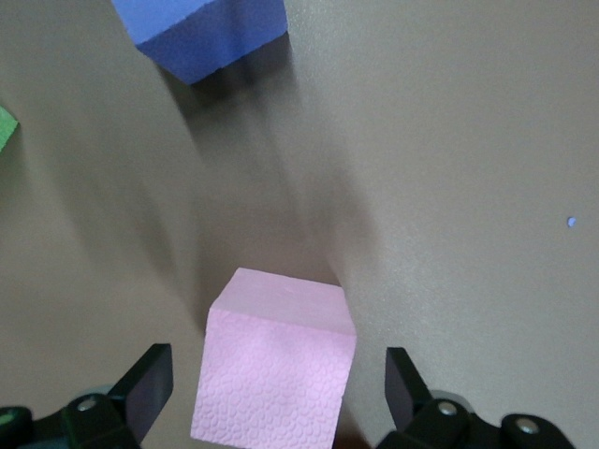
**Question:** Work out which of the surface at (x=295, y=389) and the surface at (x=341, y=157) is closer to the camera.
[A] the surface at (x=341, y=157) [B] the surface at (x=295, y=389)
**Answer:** B

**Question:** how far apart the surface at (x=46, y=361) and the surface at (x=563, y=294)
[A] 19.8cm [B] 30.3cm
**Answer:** B

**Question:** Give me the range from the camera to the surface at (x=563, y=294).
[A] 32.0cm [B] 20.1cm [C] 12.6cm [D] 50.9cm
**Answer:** B

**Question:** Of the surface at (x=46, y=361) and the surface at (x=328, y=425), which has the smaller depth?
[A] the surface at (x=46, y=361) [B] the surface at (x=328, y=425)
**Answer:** B

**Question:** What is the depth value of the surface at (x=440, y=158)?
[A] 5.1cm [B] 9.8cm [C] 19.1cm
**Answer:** C

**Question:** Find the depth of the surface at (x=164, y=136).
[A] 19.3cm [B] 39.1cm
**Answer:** A

